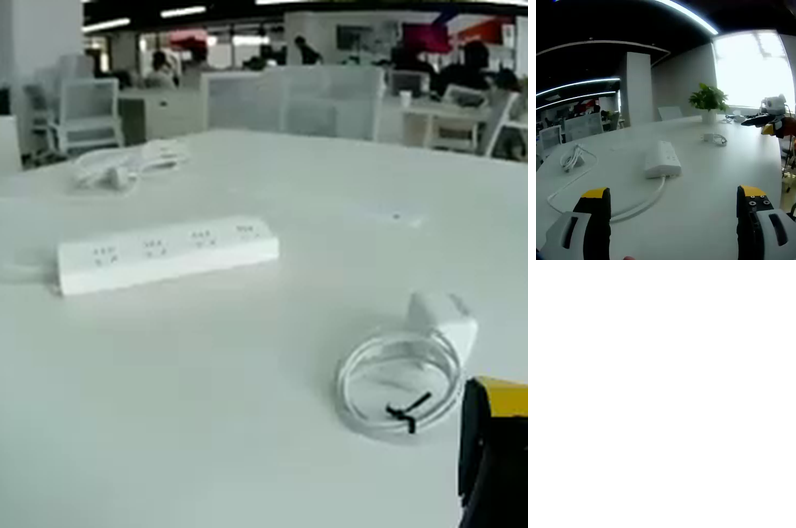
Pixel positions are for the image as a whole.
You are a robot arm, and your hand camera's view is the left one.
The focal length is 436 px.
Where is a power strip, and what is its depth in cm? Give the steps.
Position in the image: (167, 258)
Endpoints: (56, 271), (276, 234)
Apparent span = sqrt((276 - 56)^2 + (271 - 234)^2) = 223 px
Physical span: about 20.2 cm
Distance from the camera = focal length * physical span / apparent span = 436 * 20.2 / 223 = 39.5 cm
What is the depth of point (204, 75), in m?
2.077
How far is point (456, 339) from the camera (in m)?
0.227
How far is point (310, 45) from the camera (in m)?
4.726
